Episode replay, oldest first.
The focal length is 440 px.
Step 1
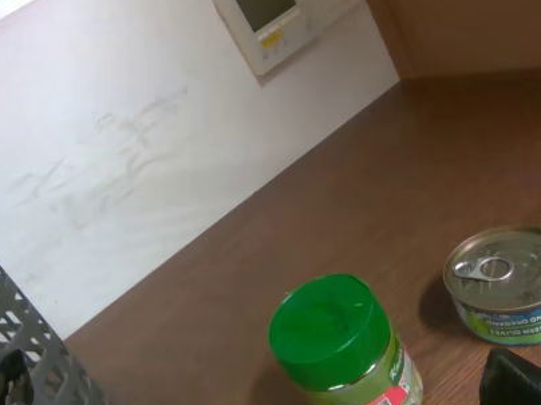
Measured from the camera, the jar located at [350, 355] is 22.3cm away.
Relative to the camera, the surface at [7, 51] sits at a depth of 49.5cm.
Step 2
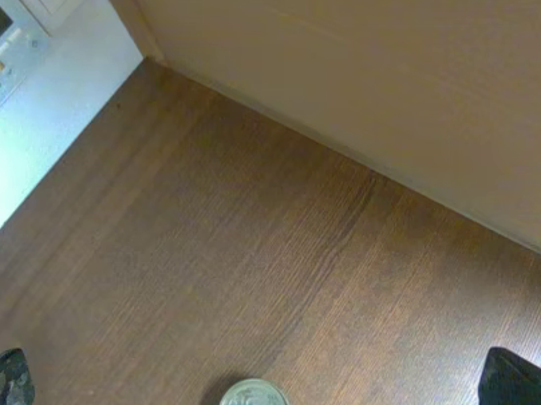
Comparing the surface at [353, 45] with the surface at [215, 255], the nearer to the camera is the surface at [353, 45].
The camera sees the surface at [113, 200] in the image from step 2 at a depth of 59.4cm.
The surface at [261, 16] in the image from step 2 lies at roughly 44.7cm from the camera.
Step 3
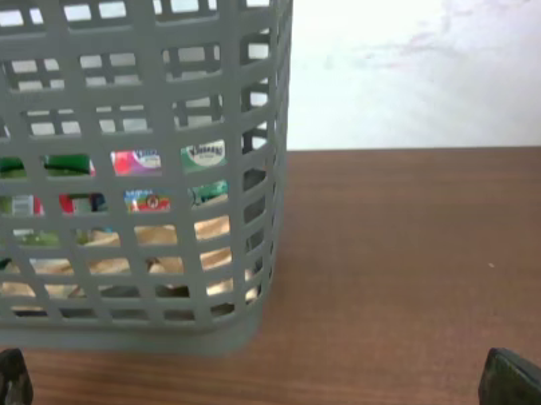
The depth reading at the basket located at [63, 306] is 28.4cm.
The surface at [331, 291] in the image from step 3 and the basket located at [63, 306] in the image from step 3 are 20.8cm apart.
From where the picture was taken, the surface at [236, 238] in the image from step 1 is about 58.2cm away.
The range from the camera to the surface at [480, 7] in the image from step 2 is 29.9cm.
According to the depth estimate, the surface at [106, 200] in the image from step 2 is 59.6cm from the camera.
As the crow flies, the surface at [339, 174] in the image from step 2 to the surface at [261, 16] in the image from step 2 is 21.8cm.
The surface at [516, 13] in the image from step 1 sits 52.7cm from the camera.
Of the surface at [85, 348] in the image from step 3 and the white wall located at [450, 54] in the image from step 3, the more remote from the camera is the white wall located at [450, 54] in the image from step 3.
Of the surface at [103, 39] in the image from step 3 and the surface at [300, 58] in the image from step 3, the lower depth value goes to the surface at [103, 39] in the image from step 3.
